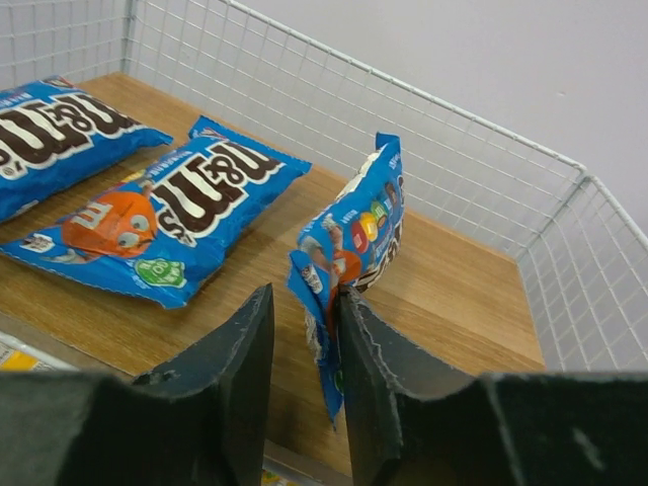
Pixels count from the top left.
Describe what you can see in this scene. Three blue M&M's bags are on a wooden shelf with white wire mesh around its sides. Two lie on the left, and a third is held up on its edge at the dark gripper fingers. A plain pale wall is behind the shelf.
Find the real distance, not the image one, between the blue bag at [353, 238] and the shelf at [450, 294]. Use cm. ~11.8 centimetres
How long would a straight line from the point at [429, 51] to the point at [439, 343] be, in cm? ~22.1 centimetres
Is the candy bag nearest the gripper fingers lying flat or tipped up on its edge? Tipped up on its edge
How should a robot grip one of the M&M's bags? Pinch it gently, without crushing the candy
